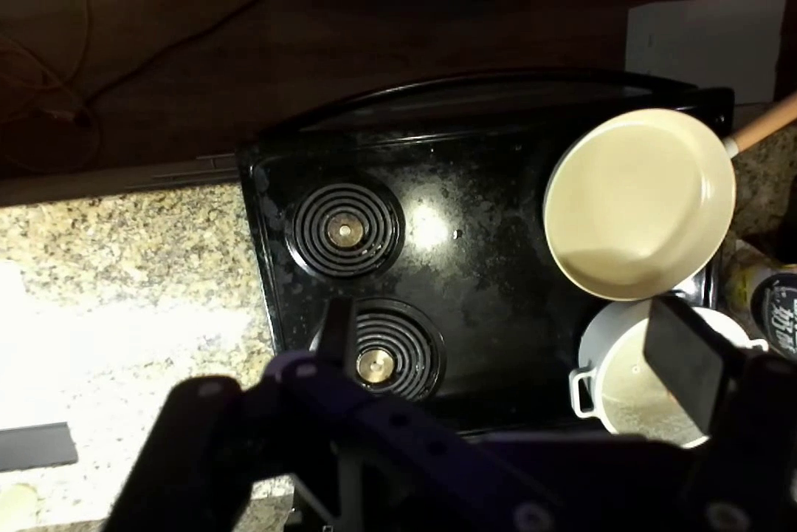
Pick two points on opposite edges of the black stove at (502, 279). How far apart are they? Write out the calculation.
Real span ≈ 54.7 cm
Opposite edges: (484, 115), (518, 425)
Span in pixels = √((518 − 484)² + (425 − 115)²) = 312 px
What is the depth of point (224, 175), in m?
0.89
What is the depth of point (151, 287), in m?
0.90
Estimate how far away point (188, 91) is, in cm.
156.6
